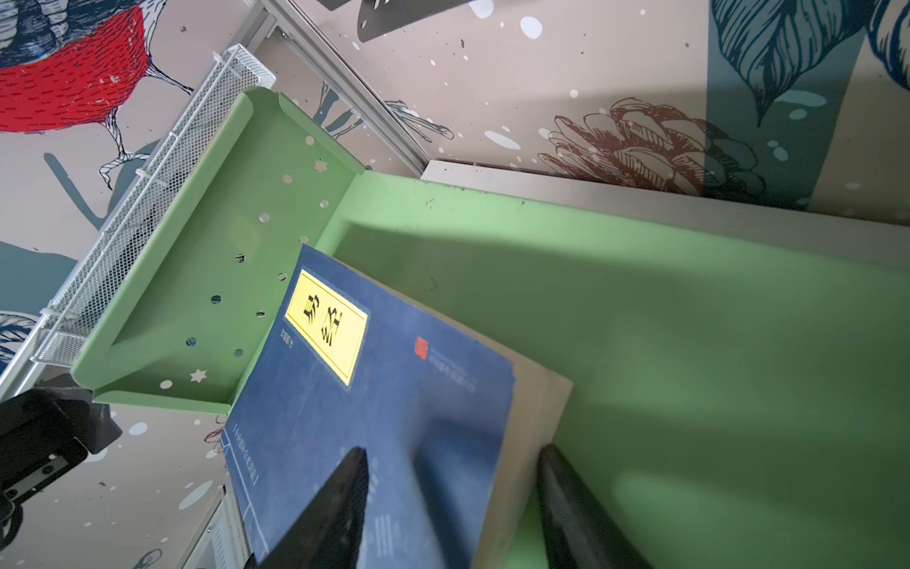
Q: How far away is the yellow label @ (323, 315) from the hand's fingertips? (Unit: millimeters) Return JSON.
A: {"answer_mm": 99}
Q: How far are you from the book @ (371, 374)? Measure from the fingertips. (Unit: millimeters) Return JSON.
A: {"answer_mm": 46}
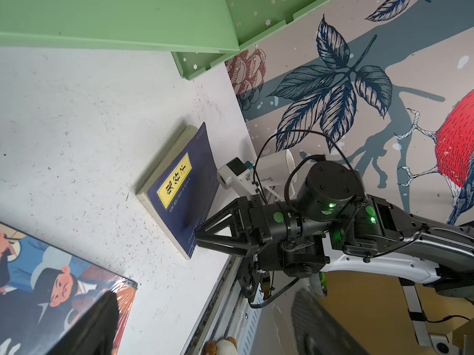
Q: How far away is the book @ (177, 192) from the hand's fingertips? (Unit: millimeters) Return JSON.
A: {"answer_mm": 250}
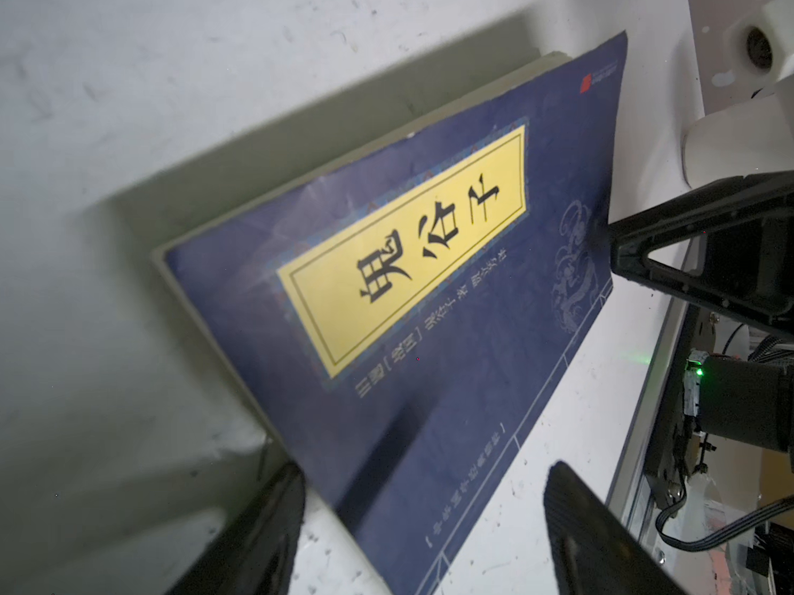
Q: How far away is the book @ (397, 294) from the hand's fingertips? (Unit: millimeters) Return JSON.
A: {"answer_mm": 46}
